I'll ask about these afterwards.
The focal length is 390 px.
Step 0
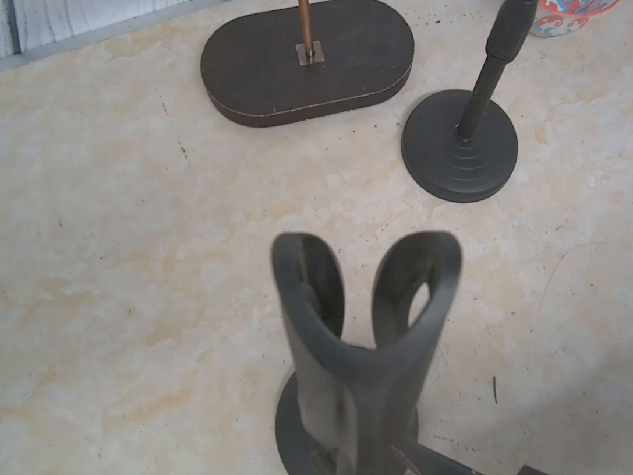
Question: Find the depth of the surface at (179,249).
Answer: It's roughly 37.0 cm from the lens.

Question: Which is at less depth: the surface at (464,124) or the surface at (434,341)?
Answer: The closer one is the surface at (434,341).

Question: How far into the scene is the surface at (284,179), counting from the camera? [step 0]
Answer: Approximately 38.9 cm.

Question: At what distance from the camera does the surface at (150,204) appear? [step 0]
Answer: Maybe 38.7 cm.

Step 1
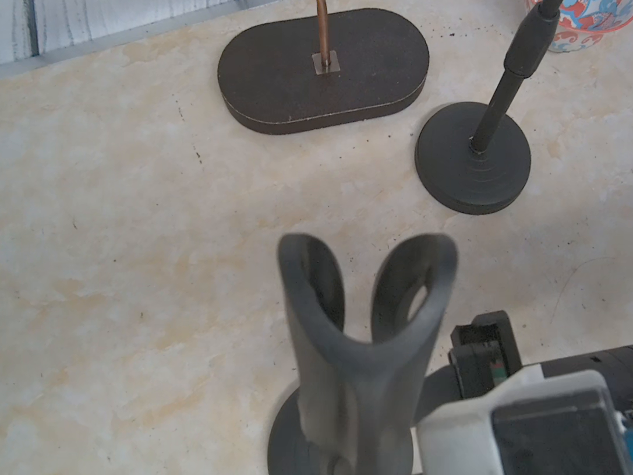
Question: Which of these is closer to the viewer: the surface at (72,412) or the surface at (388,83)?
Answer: The surface at (72,412) is closest.

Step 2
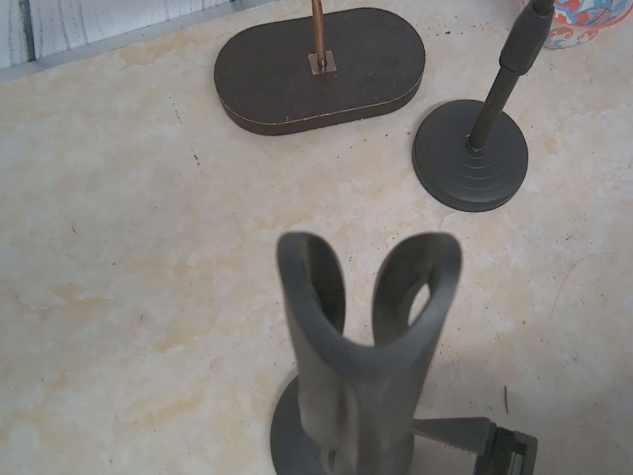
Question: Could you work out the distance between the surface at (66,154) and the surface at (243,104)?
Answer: They're about 18.2 cm apart.

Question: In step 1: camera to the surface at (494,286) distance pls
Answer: Roughly 34.4 cm from the viewpoint.

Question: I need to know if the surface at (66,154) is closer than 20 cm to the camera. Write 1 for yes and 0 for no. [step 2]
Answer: 0

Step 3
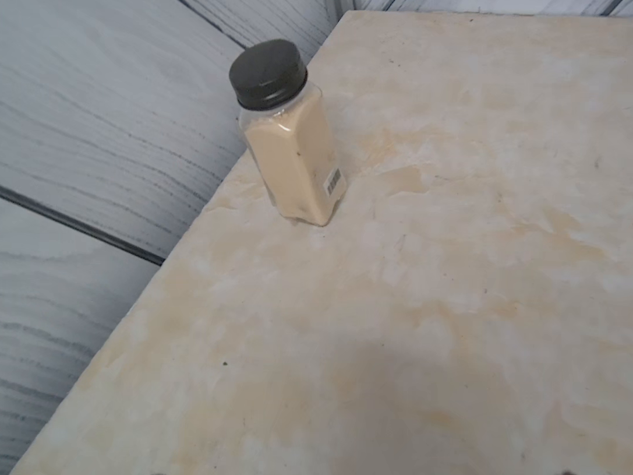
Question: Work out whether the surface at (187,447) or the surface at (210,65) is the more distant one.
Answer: It's the surface at (210,65).

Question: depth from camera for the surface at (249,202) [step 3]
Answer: Somewhere near 32.7 cm.

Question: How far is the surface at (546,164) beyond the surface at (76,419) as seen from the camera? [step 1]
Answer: Something like 6.1 cm.

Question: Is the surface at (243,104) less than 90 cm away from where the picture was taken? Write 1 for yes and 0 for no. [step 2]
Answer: 1

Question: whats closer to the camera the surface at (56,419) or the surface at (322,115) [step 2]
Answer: Should be the surface at (56,419).

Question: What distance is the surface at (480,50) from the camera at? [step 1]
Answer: I'd estimate 44.1 cm.

